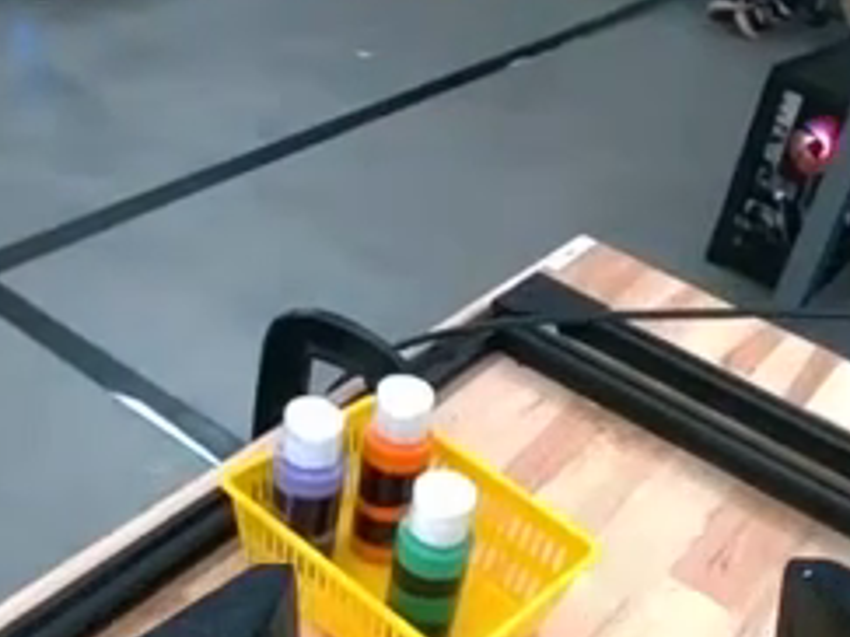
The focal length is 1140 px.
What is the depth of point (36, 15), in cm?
327.7
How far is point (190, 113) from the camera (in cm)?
294.8
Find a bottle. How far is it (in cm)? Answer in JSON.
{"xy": [442, 502], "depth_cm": 48.7}
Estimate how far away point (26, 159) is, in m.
2.62
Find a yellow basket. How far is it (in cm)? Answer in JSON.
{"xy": [529, 551], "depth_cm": 56.9}
